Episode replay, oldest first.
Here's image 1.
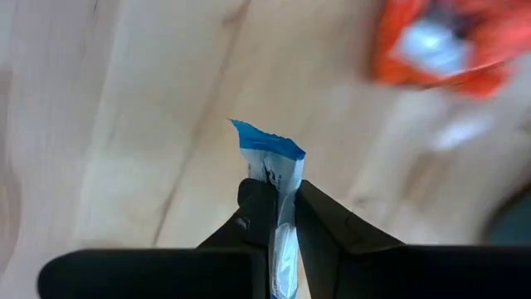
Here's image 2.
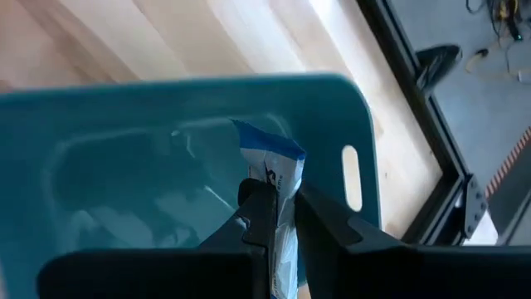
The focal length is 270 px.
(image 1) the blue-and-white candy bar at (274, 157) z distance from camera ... 94 millimetres
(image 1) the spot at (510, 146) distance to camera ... 168 millimetres
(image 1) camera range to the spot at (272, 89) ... 127 millimetres
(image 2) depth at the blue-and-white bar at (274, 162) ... 96 millimetres
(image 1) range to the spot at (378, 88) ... 137 millimetres
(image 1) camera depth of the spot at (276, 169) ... 93 millimetres
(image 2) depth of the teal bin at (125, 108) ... 138 millimetres
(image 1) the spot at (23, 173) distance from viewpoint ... 119 millimetres
